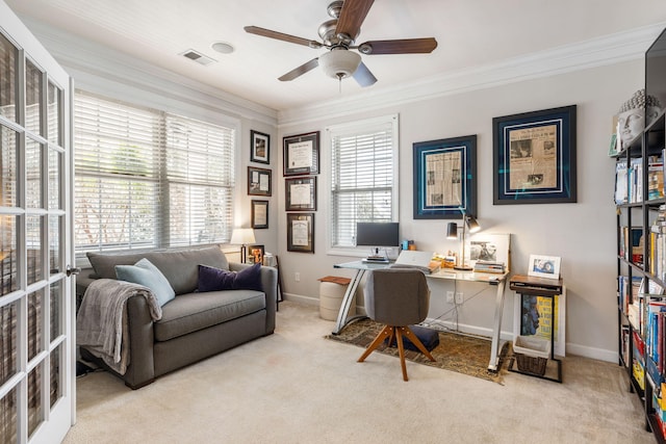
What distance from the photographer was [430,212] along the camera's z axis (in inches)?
145

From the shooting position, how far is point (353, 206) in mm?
4320

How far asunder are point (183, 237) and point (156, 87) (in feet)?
4.99

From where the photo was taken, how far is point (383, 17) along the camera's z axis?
253cm

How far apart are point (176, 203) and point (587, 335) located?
4002mm

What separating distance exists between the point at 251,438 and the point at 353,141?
10.8 feet

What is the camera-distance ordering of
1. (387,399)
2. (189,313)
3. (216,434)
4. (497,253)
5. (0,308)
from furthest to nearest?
(497,253) → (189,313) → (387,399) → (216,434) → (0,308)

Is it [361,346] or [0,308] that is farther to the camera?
[361,346]

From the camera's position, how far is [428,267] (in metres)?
3.12

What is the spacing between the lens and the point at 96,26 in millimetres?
2678

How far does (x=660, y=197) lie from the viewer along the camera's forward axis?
1.75m

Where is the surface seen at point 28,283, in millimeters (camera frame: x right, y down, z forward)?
(-1324, 267, 1537)

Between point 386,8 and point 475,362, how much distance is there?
2.70 m

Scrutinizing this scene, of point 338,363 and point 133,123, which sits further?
point 133,123

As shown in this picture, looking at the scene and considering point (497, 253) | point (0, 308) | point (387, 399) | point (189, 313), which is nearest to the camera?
point (0, 308)

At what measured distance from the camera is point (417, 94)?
3734 mm

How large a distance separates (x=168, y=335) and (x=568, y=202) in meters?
3.35

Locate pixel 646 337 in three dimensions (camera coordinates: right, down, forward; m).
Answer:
(1.63, 0.60, 1.84)

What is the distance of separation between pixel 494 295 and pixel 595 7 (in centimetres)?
238

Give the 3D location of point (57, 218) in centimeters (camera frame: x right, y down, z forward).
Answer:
(-145, -2, 186)

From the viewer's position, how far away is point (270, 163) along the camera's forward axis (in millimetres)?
4758

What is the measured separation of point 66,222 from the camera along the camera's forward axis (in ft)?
6.32
